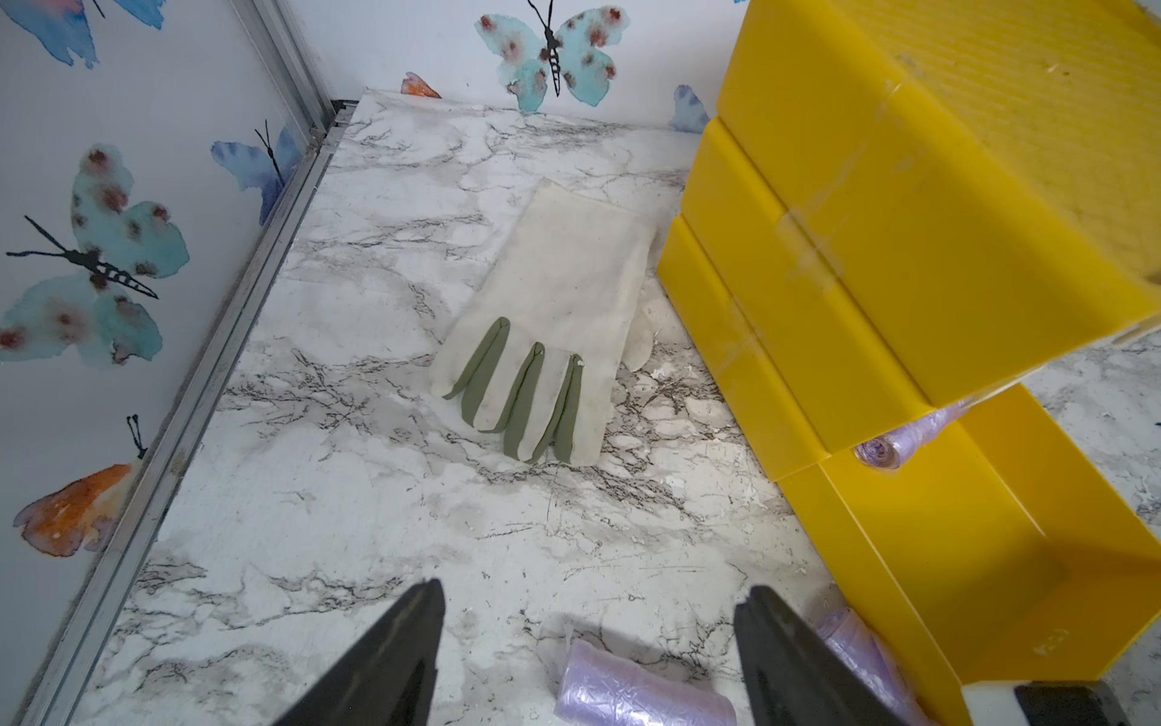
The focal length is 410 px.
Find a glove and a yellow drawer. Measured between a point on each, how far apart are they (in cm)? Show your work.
Glove: at (530, 354), depth ≈ 33.4 cm
Yellow drawer: at (856, 394), depth ≈ 21.3 cm
Gap in the image plane ≈ 18.9 cm
Depth gap = 33.4 − 21.3 = 12.1 cm
Straight-line distance = √(gap in the image plane² + depth gap²) = √(18.9² + 12.1²) = 22.4 cm
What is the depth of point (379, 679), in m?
0.070
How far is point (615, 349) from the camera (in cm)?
34.0
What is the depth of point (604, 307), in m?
0.359
